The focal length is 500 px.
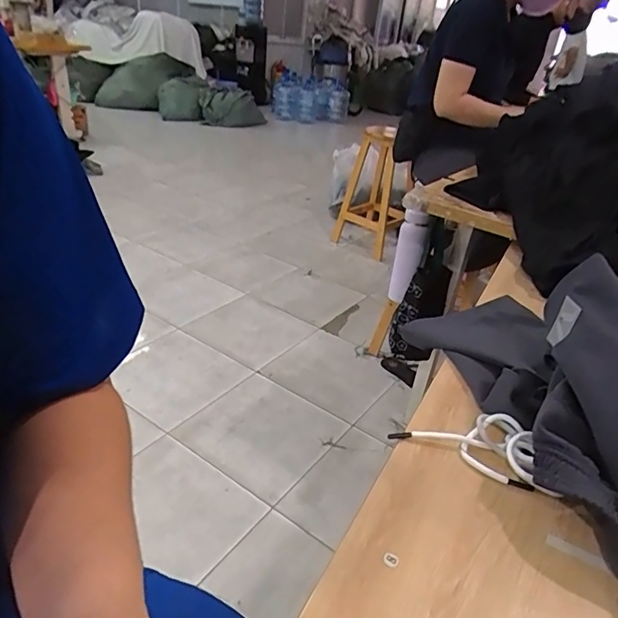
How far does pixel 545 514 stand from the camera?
43.4 centimetres

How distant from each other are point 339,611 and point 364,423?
129.0cm

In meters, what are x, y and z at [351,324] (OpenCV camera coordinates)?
(0.179, 0.064, 2.110)

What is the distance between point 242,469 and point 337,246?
178.1cm

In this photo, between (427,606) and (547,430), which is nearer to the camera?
(427,606)

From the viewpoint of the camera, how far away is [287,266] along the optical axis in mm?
2601

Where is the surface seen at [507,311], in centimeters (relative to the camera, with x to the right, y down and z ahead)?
(28.2, 0.3, 71.2)

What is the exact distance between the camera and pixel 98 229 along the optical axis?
0.989ft

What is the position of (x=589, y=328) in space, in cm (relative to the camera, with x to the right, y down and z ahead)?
(25.8, 1.8, 46.1)

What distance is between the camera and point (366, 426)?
5.264ft

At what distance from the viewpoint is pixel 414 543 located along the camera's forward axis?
397mm

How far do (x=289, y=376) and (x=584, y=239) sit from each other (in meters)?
1.20

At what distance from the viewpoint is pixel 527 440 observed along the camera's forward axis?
1.601ft

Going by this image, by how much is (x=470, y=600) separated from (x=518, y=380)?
0.23m

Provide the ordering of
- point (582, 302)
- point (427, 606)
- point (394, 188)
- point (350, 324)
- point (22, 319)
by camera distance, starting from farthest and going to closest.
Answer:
1. point (394, 188)
2. point (350, 324)
3. point (582, 302)
4. point (427, 606)
5. point (22, 319)

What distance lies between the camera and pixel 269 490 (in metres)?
1.34

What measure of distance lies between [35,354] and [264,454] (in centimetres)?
127.4

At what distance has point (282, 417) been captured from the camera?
165.1 centimetres

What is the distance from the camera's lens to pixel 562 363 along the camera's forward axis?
45.8 centimetres

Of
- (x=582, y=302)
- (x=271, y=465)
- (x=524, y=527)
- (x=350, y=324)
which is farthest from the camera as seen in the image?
(x=350, y=324)

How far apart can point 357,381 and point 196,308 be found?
77.4 cm

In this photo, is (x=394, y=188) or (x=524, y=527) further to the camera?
(x=394, y=188)

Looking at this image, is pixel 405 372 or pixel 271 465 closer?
pixel 271 465
